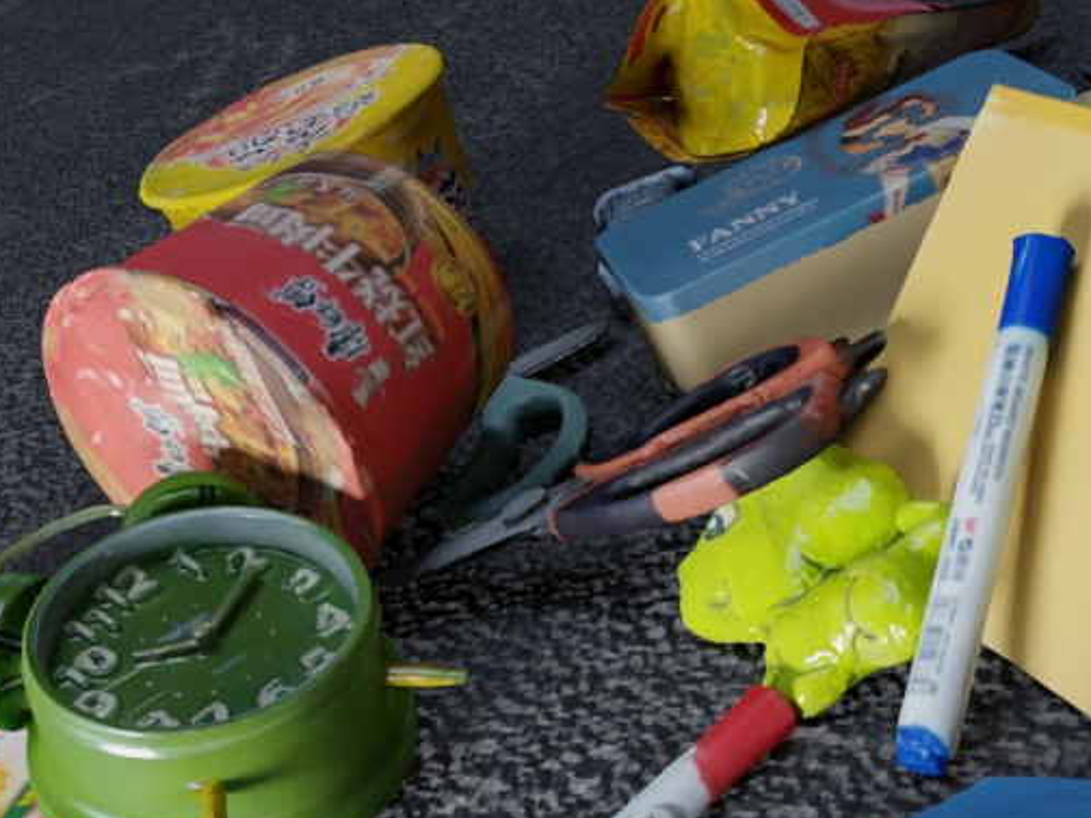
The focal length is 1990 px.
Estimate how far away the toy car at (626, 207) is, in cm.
82.5
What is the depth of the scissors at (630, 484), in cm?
63.6
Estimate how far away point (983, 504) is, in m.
0.505
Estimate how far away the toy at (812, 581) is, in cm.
56.3
